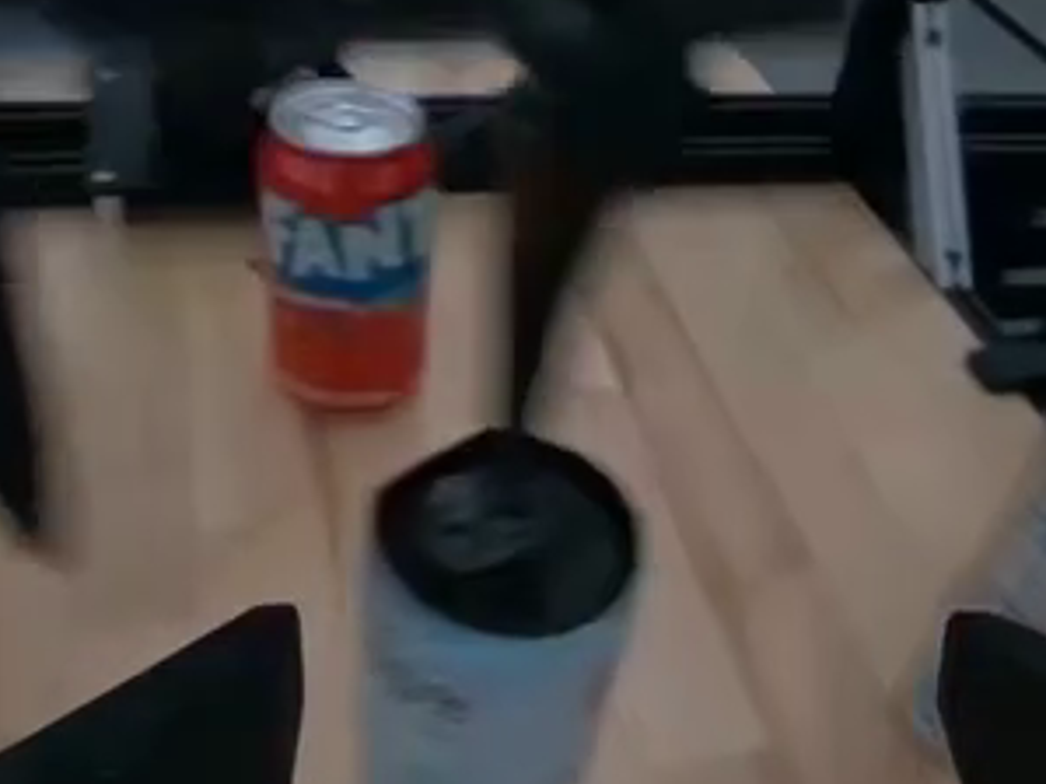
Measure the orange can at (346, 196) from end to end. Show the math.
True span ~ 12.4 cm
Edges: (346, 82), (346, 407)
Apparent span = 407 - 82 = 325 px
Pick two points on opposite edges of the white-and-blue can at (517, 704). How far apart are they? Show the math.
True span ~ 4.8 cm
Edges: (367, 703), (601, 706)
Apparent span = sqrt((601 - 367)**2 + (706 - 703)**2) = 234 px
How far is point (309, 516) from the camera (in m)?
0.433
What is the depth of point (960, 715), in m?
0.106
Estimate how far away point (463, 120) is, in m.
0.605
